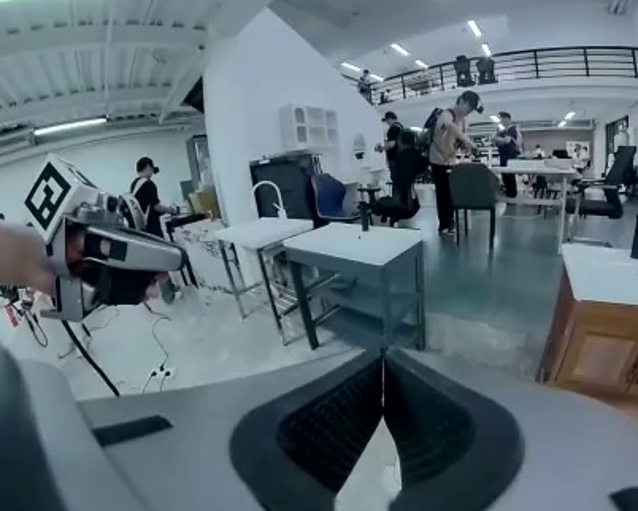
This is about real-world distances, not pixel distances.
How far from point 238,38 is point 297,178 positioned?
1.733 metres

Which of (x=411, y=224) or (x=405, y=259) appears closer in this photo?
(x=405, y=259)

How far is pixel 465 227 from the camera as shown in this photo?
85.35 inches

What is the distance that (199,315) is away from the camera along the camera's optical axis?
7.910 ft

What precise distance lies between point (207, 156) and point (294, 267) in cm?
329.8

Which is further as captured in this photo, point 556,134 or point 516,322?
point 556,134

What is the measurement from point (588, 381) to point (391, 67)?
7644 millimetres

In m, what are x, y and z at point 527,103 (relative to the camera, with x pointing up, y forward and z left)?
(3.498, 3.485, -4.535)

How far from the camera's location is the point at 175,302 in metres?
2.764

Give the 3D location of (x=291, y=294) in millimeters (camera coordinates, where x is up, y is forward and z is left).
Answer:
(-324, 2066, 235)

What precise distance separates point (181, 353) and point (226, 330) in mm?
401

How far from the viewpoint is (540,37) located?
8.379 ft

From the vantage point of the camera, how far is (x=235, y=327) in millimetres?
2090

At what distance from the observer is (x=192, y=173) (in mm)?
3924

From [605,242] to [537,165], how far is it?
44.25 inches

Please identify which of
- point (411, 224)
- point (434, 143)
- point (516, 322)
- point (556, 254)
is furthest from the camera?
point (411, 224)

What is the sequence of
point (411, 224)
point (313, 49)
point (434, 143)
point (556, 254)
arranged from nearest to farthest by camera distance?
point (556, 254)
point (434, 143)
point (411, 224)
point (313, 49)

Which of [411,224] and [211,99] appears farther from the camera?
[411,224]

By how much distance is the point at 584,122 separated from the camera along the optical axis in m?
2.791

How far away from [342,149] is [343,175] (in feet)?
1.486

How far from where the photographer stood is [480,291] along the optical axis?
4.247ft

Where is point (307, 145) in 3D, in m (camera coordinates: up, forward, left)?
(1.638, 3.468, 0.231)

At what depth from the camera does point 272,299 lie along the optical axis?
161.4cm
